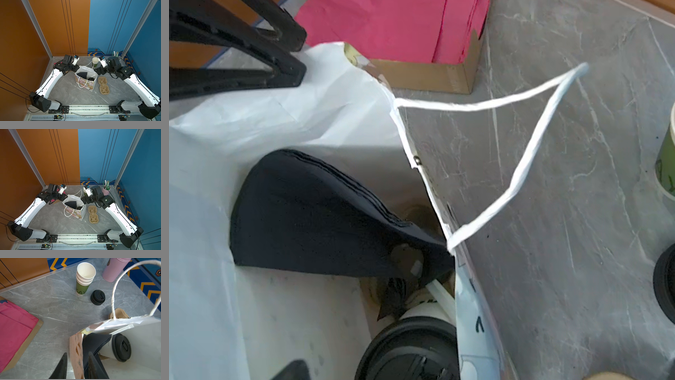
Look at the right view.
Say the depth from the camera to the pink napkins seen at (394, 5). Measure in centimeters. It's roughly 55.6 centimeters from the lens.
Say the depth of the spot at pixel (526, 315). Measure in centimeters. It's roughly 38.9 centimeters from the lens.
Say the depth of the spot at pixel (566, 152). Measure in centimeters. It's roughly 44.1 centimeters from the lens.
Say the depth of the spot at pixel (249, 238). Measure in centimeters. It's roughly 26.4 centimeters from the lens.
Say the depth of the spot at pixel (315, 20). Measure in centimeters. It's roughly 53.2 centimeters from the lens.
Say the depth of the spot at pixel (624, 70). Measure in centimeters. It's roughly 46.1 centimeters from the lens.
